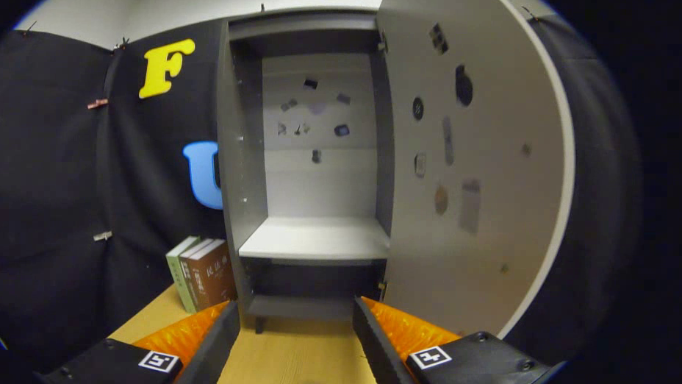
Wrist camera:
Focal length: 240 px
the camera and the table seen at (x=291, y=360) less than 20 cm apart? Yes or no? No
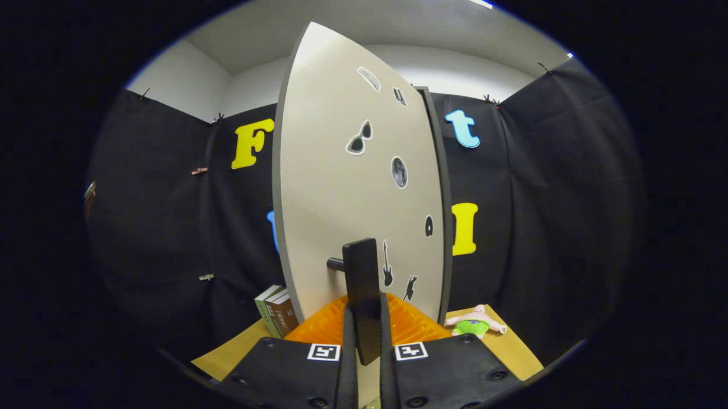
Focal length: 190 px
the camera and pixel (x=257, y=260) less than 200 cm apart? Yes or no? Yes
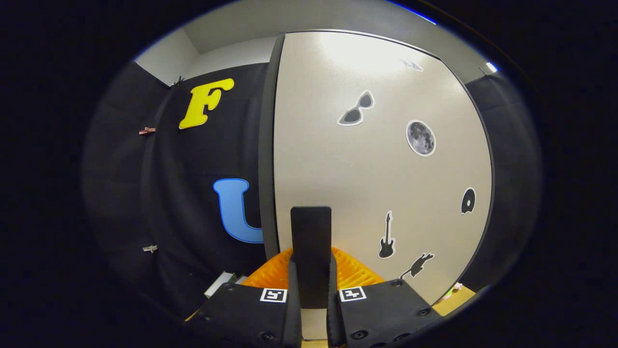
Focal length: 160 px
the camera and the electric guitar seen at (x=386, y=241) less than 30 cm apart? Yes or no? Yes
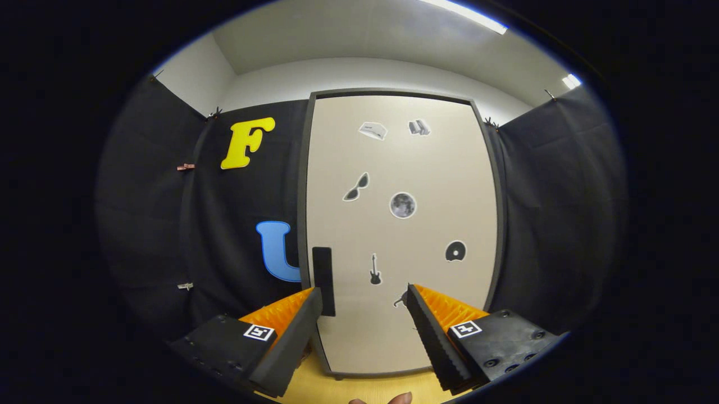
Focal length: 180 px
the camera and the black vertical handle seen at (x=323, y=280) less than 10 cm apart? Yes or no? No
